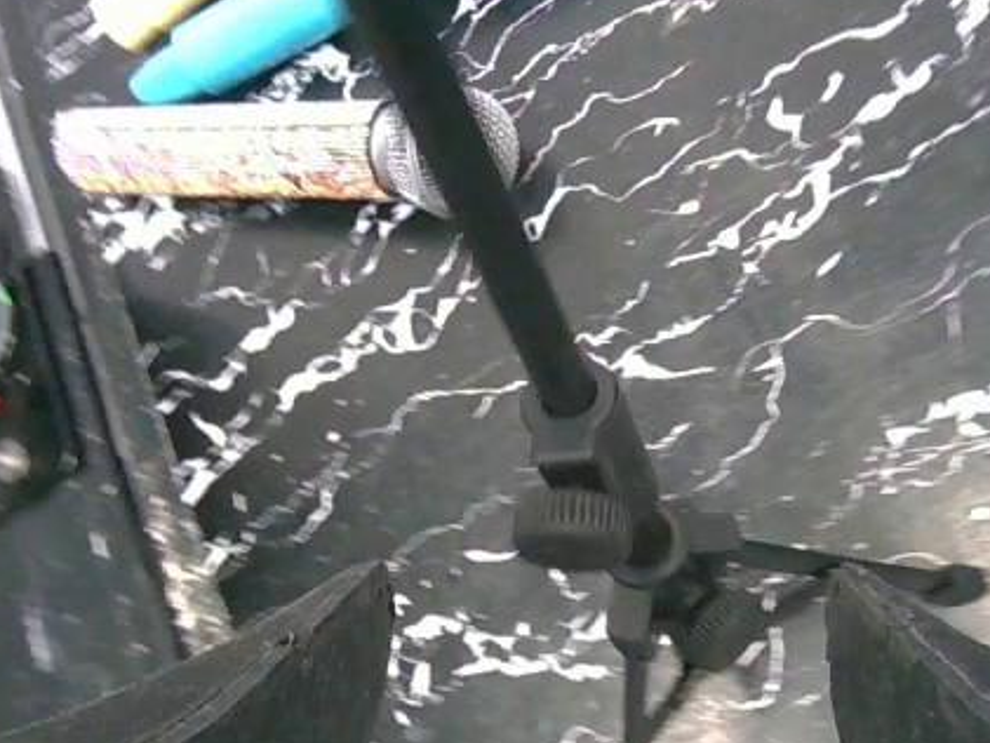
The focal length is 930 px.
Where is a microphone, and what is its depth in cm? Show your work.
Location: (302, 151)
Opposite edges: (248, 199), (255, 103)
Span in the image = √((255 - 248)² + (199 - 103)²) = 96 px
Physical span ≈ 4.0 cm
Depth = focal length · physical span / span in the image = 930 · 4.0 / 96 = 38.8 cm
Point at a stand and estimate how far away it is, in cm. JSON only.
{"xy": [600, 516], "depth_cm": 16.8}
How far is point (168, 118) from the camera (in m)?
0.40
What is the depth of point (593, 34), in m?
0.38
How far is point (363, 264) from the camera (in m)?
0.40
